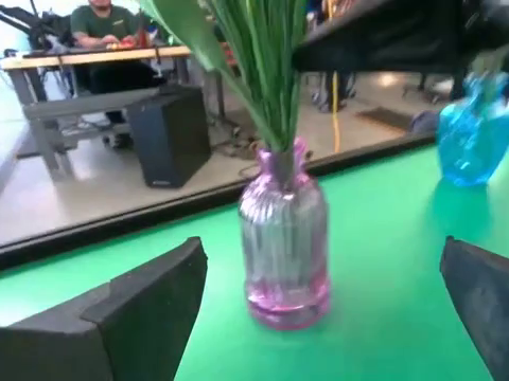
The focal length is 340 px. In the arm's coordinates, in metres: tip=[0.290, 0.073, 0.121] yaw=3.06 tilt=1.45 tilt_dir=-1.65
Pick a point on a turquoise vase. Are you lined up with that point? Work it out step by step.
Turquoise vase: at (477, 128)
Spot straight below the gripper: below the image
Error right in the image ~ 0.192 m
Error up in the image ~ 0.284 m
Image right, in the arm's axes = (cos(yaw), sin(yaw)) = (cos(3.06), sin(3.06)) = (-0.997, 0.082)
Image up, in the arm's axes = (-sin(yaw), cos(yaw)) = (-0.082, -0.997)
Move = error right * image right + error up * image up = 0.192 * (-0.997, 0.082) + 0.284 * (-0.082, -0.997) = (-0.215, -0.267) m
Target = tip + move = (0.290, 0.073) + (-0.215, -0.267) = (0.075, -0.194) m
Length of the move = sqrt((-0.215)**2 + (-0.267)**2) = 0.343 m
Lined up (within 0.02 m)? 0.343 >= 0.02, so no
